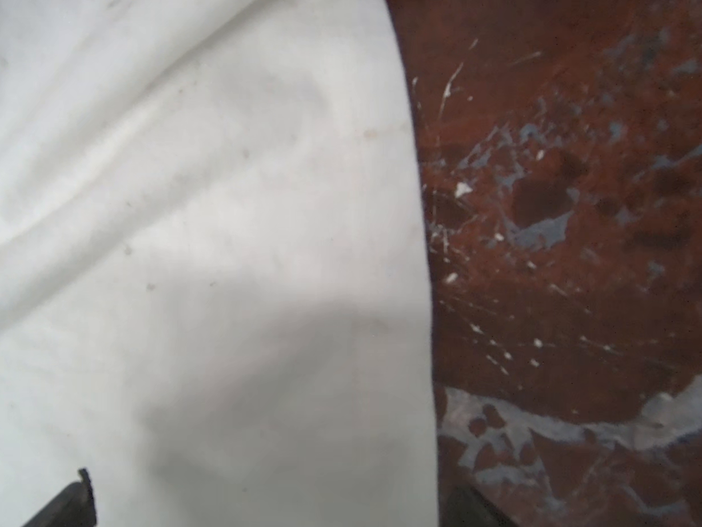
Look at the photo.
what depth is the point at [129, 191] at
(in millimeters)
105 millimeters.

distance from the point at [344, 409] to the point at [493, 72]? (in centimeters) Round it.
10 centimeters.

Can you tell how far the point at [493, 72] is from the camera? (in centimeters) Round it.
13 centimeters.

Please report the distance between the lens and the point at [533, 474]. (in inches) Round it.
5 inches.

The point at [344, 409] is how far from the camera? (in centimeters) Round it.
11 centimeters.

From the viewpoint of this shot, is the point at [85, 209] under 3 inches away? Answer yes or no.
No.

